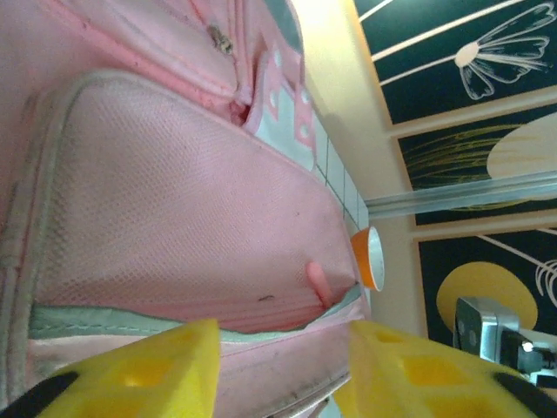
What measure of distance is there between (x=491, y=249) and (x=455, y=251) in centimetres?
7.2

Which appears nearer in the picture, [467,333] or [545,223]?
[467,333]

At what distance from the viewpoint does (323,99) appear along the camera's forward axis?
0.627 metres

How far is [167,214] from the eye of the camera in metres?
0.162

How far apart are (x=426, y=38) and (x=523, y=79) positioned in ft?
0.630

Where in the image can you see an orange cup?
(369, 259)

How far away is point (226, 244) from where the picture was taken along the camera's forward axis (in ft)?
0.632

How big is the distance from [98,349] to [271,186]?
0.143 m

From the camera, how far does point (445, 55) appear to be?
1.754ft

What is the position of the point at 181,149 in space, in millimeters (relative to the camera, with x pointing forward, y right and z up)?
(171, -47, 31)

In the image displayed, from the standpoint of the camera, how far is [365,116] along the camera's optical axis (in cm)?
65.9

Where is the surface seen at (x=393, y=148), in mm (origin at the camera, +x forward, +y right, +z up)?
(731, 249, 133)

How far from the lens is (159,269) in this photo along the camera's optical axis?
0.155 m

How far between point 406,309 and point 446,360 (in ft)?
2.557

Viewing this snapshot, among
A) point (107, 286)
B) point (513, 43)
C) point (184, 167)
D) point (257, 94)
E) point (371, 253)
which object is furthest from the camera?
point (371, 253)

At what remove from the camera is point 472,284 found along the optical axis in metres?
0.751

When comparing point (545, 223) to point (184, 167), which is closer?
point (184, 167)

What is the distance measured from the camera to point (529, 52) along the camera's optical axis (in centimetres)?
52.0
